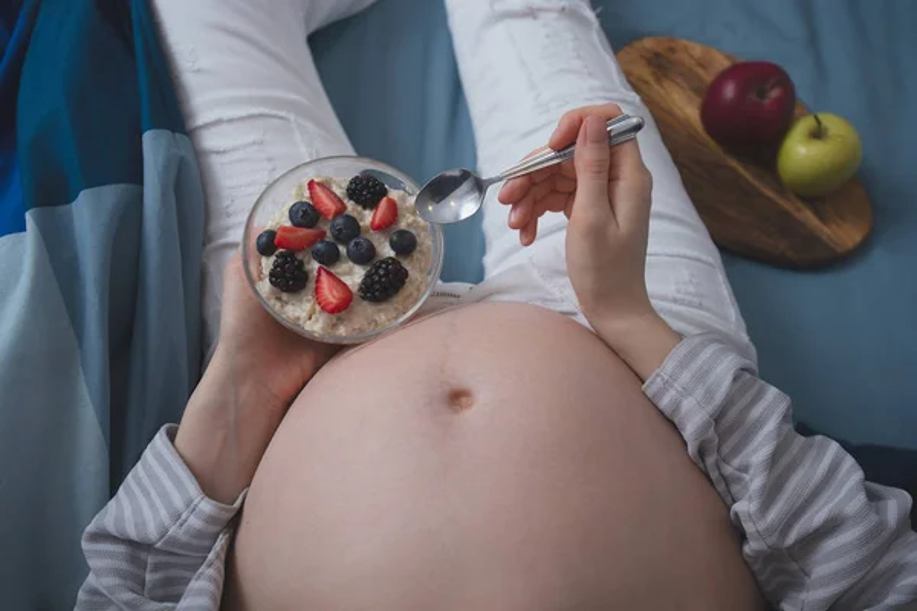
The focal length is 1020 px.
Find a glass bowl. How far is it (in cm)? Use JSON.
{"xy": [288, 196], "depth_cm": 68.5}
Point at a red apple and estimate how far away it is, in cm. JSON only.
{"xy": [749, 107], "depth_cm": 87.4}
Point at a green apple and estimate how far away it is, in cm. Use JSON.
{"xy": [819, 155], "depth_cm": 86.0}
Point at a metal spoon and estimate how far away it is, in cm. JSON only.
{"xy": [473, 188], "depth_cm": 67.7}
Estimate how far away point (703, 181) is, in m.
0.908
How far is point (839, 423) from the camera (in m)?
0.809
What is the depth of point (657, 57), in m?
0.966
